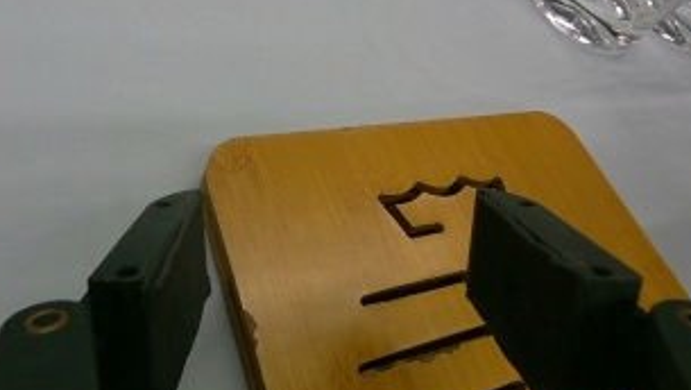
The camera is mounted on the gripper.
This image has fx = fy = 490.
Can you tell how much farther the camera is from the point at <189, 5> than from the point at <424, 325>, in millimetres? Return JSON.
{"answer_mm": 41}
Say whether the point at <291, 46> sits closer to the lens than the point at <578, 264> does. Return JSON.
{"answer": false}
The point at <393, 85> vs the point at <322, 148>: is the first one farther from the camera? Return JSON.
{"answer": true}
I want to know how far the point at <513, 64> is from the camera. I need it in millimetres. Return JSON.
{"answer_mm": 229}
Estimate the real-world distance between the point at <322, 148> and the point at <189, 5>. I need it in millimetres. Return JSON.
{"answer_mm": 78}
